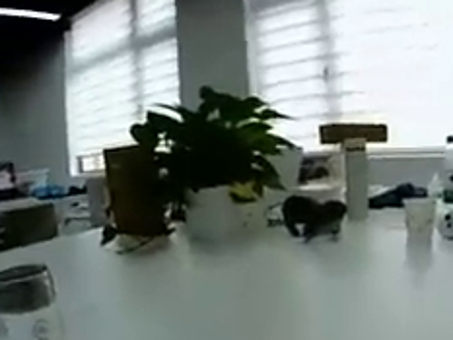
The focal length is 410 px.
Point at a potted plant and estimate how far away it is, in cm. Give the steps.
Pixel: (214, 146)
Edges: (162, 187), (272, 132)
Size in the image = √((272 - 162)² + (187 - 132)²) = 123 px
True size ≈ 29.2 cm
Depth = focal length · true size / size in the image = 410 · 29.2 / 123 = 97.3 cm
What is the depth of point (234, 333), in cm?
45.1
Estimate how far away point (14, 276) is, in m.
0.276
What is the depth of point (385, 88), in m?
2.258
